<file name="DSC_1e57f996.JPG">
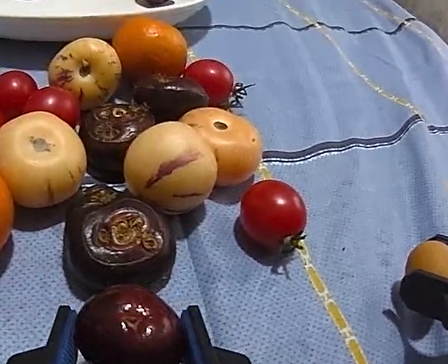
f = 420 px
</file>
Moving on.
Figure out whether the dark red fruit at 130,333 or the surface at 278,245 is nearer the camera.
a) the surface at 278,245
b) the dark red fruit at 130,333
b
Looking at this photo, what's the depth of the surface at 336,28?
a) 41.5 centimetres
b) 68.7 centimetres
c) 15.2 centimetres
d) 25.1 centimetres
a
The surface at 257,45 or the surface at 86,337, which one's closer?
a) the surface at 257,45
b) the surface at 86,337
b
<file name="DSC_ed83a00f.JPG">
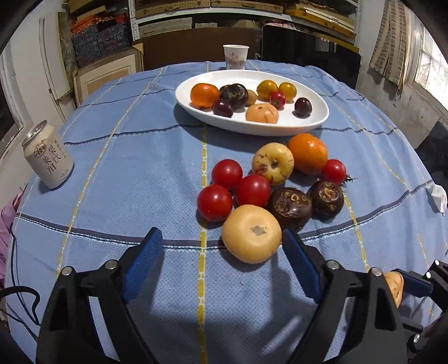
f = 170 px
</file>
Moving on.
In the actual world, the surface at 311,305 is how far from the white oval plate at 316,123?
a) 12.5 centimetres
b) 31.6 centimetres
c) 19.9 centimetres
c
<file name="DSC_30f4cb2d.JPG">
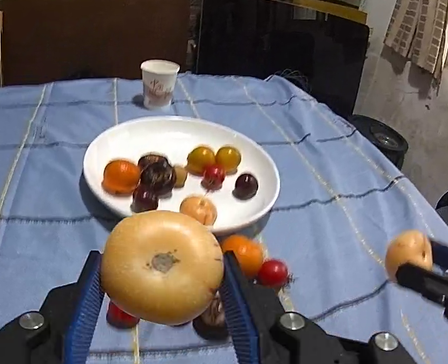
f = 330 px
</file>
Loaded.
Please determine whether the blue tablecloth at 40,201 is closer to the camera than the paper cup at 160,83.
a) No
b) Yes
b
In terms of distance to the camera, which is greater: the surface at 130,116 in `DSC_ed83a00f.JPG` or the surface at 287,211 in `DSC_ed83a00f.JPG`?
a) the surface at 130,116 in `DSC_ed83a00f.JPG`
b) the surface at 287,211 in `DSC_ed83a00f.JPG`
a
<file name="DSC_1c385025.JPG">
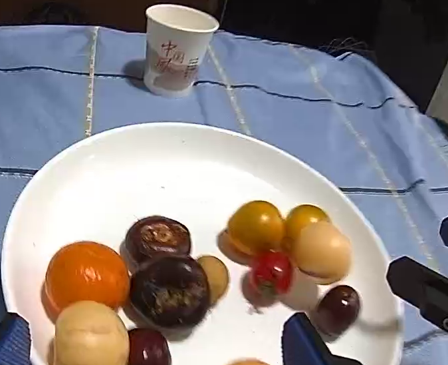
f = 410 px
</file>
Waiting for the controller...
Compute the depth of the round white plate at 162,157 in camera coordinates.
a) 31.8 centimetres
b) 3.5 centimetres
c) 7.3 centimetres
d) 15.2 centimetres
a
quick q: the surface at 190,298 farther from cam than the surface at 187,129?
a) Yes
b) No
b
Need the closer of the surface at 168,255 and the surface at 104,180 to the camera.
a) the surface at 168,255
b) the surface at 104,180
a
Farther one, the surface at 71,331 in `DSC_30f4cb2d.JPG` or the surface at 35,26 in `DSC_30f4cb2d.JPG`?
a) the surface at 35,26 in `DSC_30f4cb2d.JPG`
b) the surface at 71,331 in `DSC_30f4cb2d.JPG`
a
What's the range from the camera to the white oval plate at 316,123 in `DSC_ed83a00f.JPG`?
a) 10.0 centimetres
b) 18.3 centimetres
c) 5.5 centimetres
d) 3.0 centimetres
b
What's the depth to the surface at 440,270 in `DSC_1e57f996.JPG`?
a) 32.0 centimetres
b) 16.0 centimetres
b
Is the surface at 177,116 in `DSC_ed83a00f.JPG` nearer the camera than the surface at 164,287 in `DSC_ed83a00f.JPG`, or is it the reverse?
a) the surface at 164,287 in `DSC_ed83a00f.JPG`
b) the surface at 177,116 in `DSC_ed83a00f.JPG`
a
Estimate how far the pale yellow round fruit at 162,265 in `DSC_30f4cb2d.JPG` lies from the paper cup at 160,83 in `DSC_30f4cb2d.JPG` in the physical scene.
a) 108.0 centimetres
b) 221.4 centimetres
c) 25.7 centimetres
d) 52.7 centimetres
d
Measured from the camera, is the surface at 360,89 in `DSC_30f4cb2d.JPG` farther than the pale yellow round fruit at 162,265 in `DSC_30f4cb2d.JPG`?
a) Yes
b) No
a
